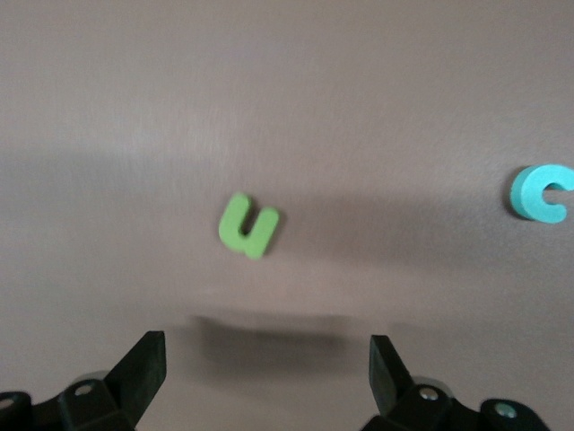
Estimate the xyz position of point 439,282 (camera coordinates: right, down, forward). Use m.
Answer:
(0.070, 0.029, 0.161)

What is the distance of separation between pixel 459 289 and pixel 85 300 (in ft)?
0.598

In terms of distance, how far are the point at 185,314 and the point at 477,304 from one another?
140 mm

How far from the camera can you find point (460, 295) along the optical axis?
161mm

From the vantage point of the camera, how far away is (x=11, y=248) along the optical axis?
174 mm

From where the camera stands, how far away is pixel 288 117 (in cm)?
15.8

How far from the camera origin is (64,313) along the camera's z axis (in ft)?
0.575

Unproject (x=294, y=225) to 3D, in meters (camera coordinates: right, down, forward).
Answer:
(0.002, 0.003, 0.163)

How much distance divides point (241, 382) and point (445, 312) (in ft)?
0.342

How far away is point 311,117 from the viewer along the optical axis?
0.158 meters

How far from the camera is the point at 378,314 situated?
164mm

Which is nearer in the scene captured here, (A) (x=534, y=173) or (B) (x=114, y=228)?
(A) (x=534, y=173)

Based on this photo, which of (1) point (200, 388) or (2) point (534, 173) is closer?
(2) point (534, 173)

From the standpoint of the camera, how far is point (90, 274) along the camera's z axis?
6.78 inches

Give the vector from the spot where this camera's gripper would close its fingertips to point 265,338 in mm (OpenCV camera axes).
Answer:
(-1, -5, 5)

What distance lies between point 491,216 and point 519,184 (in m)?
0.018

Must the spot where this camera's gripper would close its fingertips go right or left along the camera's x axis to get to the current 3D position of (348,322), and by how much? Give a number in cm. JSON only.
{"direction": "right", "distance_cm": 3.8}

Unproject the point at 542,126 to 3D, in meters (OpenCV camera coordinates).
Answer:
(0.111, -0.041, 0.151)

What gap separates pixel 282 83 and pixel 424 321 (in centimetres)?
12.8

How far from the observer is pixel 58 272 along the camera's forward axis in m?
0.173

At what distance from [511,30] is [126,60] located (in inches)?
6.78

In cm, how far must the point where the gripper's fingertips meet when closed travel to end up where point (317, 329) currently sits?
2.6

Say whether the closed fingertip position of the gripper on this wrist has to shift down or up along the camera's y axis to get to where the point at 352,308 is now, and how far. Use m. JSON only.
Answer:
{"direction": "up", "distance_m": 0.020}

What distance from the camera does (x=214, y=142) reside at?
0.162 meters
